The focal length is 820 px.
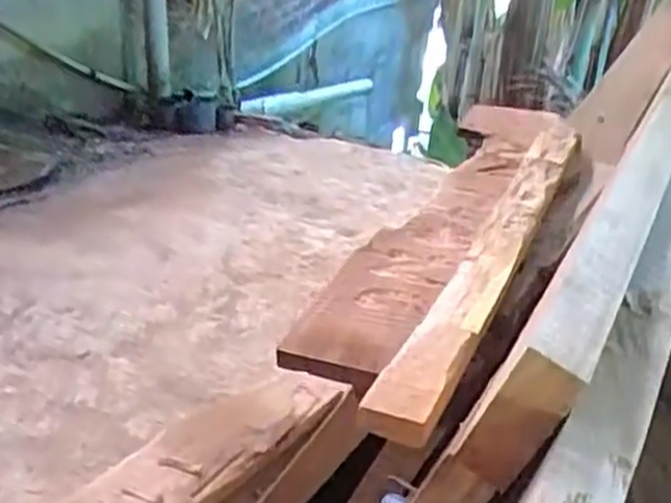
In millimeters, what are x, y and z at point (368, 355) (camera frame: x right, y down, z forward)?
(23, 71, 555)

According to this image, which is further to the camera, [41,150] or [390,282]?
[41,150]

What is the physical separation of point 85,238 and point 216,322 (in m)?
0.444

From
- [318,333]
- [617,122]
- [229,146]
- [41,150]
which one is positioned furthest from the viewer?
[229,146]

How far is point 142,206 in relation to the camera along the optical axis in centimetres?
210.6

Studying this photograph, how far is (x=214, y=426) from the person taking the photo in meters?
1.423

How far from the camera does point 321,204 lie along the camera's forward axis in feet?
7.634

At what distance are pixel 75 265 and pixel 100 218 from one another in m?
0.255

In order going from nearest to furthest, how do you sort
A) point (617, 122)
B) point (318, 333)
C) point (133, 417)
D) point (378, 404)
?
point (378, 404) < point (318, 333) < point (617, 122) < point (133, 417)

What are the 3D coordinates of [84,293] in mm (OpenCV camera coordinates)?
(-534, 90, 1750)

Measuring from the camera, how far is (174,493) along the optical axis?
4.215 feet

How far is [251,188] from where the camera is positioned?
2.365m

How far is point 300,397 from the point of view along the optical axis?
149.3cm

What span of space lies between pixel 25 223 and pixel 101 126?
2.473 ft

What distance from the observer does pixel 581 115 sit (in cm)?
109.8

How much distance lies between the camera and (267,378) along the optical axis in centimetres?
157.2

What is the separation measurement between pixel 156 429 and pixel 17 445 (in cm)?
22.7

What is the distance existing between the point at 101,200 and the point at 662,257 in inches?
71.43

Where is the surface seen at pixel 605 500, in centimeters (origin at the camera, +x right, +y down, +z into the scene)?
(12.2, 11.2, 36.7)

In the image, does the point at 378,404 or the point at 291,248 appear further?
the point at 291,248

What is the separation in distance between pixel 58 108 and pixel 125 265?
0.939 meters

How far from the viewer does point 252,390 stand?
1.537 metres

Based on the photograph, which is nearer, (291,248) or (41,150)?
(291,248)
